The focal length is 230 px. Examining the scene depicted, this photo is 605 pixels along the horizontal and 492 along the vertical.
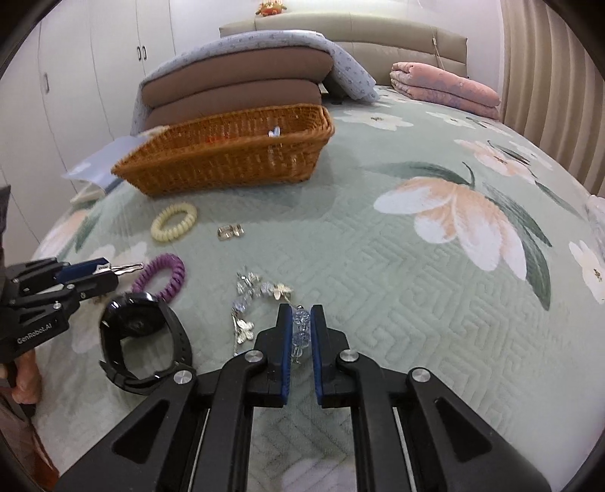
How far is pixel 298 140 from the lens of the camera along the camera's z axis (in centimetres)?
19.6

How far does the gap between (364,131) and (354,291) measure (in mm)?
370

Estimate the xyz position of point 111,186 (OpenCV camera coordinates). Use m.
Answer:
(-0.376, -0.131, 0.332)

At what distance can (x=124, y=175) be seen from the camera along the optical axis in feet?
0.712

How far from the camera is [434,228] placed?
0.188 metres

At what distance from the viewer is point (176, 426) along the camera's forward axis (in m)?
0.041

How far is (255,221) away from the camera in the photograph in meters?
0.210

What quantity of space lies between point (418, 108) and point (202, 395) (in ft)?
3.230

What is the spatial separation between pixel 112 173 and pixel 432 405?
1.177ft

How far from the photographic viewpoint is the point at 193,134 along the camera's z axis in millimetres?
340

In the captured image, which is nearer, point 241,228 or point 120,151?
point 241,228

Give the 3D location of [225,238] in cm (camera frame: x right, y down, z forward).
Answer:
(-6.7, -1.2, 19.7)

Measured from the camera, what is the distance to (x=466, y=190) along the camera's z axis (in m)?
0.236

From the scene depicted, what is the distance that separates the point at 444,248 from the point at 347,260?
87mm

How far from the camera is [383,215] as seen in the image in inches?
8.04

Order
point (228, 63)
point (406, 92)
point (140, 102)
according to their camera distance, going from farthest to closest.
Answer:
point (406, 92) > point (140, 102) > point (228, 63)

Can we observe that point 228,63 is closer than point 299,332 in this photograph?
No
